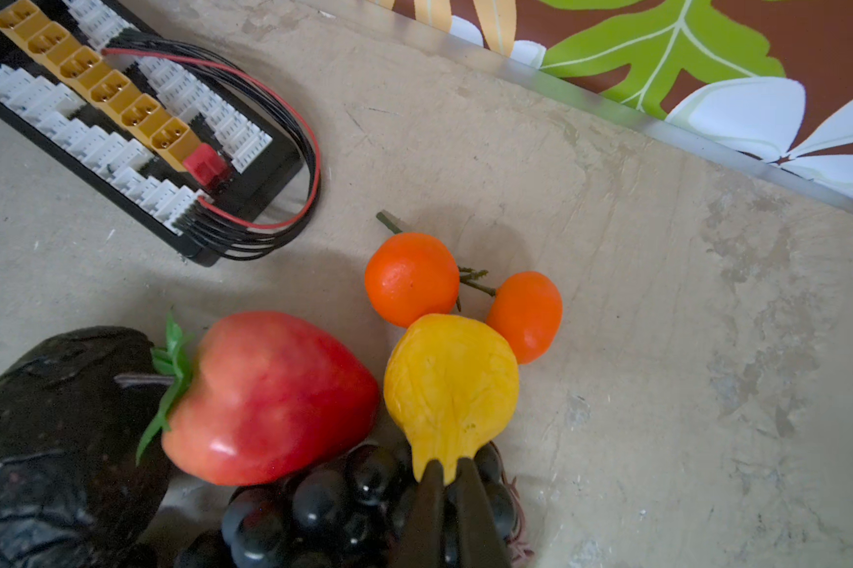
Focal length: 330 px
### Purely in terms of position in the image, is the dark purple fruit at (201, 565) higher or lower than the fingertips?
lower

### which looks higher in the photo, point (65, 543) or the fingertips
the fingertips

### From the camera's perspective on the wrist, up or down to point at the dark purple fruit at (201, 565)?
down

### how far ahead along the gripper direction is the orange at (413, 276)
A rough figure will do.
3 in

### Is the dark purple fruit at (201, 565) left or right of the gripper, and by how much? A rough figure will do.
3 in left

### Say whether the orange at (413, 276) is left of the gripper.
yes

